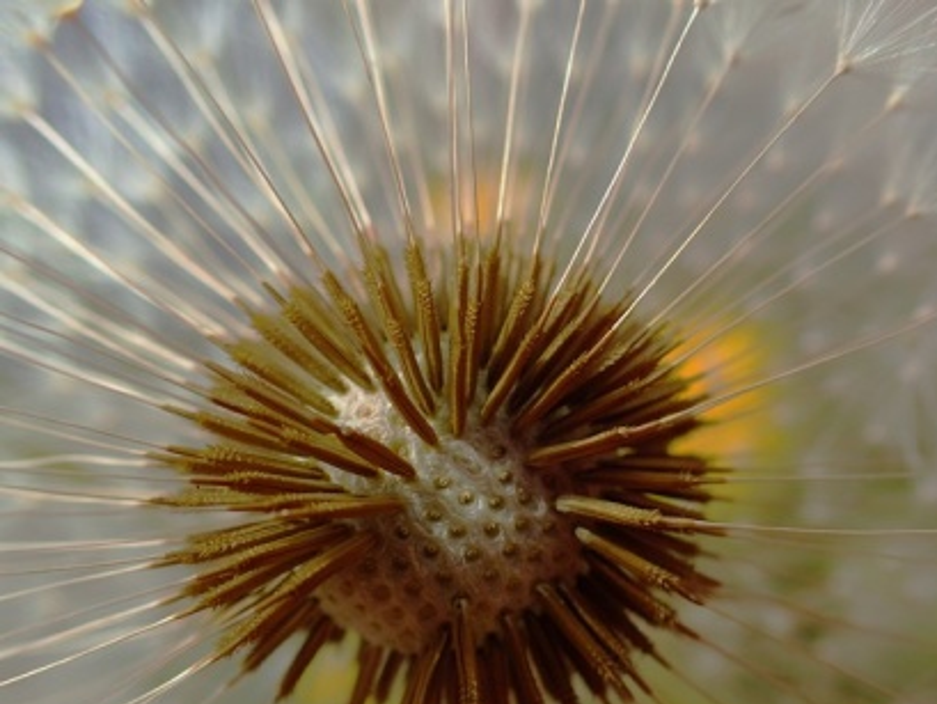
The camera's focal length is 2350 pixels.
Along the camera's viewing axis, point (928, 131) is 2.5in out.
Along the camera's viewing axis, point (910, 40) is 2.4in out.
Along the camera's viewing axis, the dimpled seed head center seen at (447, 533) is 2.4in out.
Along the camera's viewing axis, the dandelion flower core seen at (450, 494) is 2.4in out.
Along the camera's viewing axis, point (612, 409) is 2.5in out.
